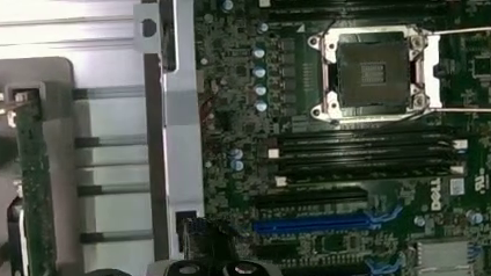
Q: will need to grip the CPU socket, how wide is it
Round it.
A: ~0.08 m
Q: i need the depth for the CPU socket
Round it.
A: ~0.36 m
